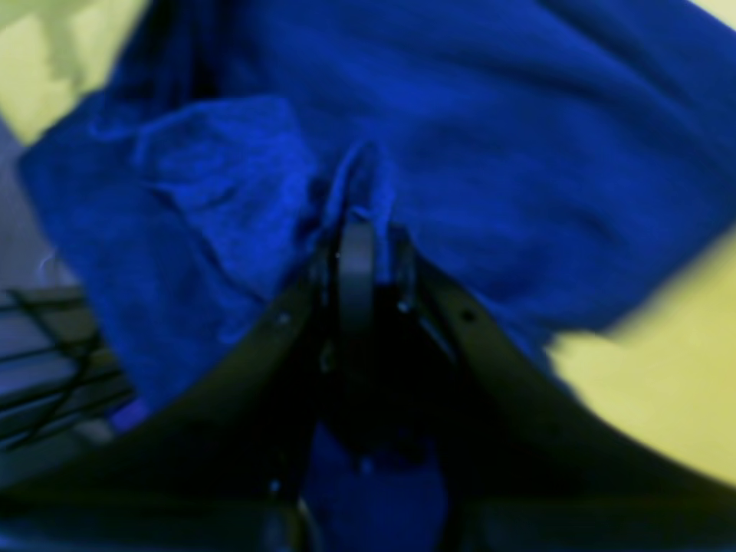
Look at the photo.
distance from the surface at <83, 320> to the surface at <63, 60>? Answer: ~13.3cm
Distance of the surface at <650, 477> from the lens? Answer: ~4.7cm
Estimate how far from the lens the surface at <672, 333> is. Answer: ~13.8cm
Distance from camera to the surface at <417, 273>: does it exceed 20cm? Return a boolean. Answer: False
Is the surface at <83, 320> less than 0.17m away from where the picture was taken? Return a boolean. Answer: False
